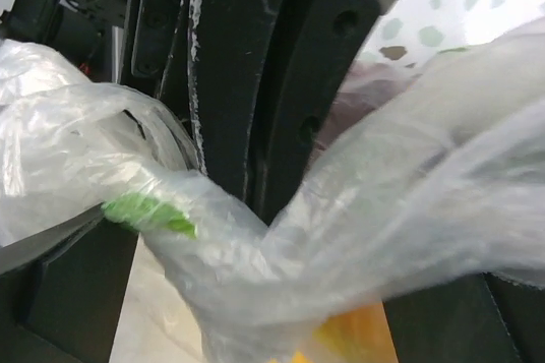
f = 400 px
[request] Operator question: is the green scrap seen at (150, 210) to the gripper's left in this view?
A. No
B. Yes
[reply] B. Yes
